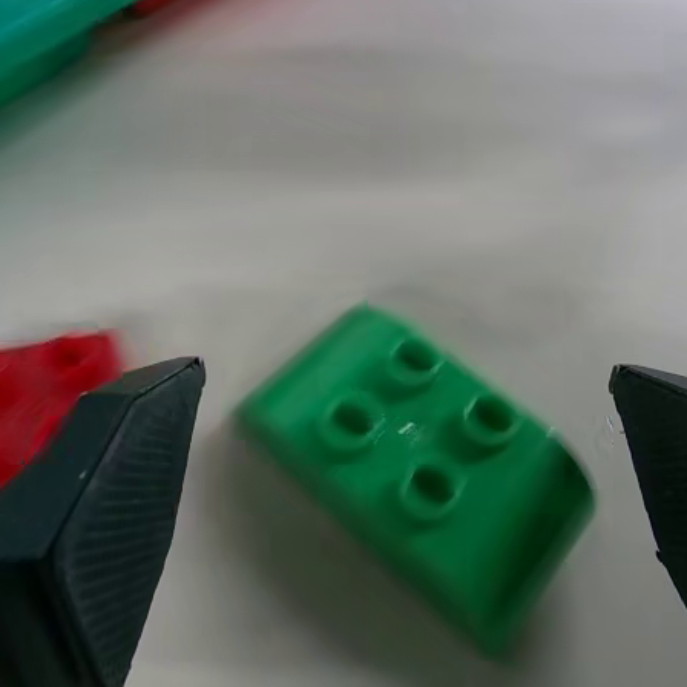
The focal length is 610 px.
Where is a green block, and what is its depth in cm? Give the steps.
Position in the image: (414, 450)
Opposite edges: (305, 347), (552, 572)
Size in the image = √((552 − 305)² + (572 − 347)²) = 334 px
Physical size ≈ 5.8 cm
Distance = focal length × physical size ÷ size in the image = 610 × 5.8 ÷ 334 = 10.6 cm
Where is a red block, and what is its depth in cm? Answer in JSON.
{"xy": [9, 411], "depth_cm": 10.5}
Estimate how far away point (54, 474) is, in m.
0.063
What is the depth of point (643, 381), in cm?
9.3
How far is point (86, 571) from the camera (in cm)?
6.0
